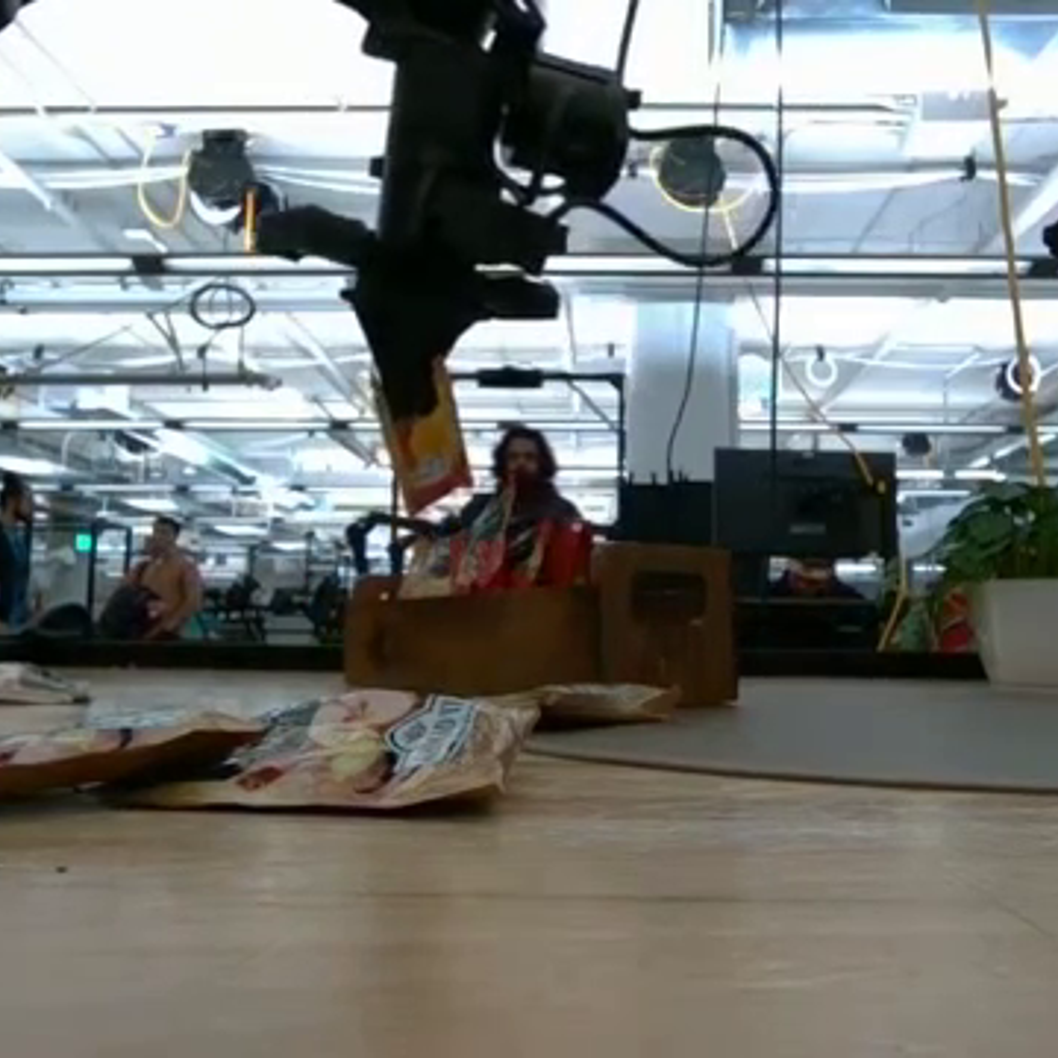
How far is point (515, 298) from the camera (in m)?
0.591
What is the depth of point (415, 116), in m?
0.512
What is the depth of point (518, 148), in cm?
55.5
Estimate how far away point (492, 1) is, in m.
0.514
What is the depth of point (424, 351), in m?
0.541
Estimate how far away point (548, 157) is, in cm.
54.6
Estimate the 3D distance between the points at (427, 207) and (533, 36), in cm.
12.1
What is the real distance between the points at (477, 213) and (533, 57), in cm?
12.5
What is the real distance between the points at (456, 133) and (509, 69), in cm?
5.5
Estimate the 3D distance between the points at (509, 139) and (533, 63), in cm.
4.2
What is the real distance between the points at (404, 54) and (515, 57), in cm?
6.6
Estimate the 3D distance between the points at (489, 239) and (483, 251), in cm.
0.6
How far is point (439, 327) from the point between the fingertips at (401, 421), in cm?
5.7
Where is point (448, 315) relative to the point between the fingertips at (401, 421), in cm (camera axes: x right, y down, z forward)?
2.8, -5.8, -1.1
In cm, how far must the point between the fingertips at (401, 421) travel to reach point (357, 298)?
7.2
